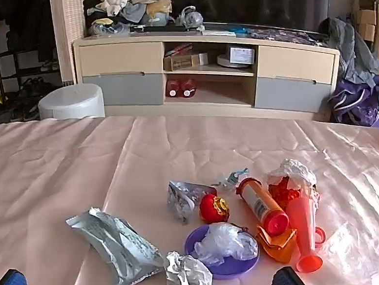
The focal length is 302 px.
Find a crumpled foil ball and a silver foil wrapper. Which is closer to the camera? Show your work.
Crumpled foil ball: pixel (187, 278), depth ≈ 26.0 cm
Silver foil wrapper: pixel (119, 245), depth ≈ 30.0 cm
Depths: 26.0 < 30.0
Closer to the camera: crumpled foil ball
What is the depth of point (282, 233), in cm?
29.8
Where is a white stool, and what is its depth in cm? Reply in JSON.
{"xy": [72, 104], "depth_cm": 127.6}
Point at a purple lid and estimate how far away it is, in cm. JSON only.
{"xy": [236, 262], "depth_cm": 28.3}
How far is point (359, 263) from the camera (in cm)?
27.3
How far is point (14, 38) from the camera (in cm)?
180.6
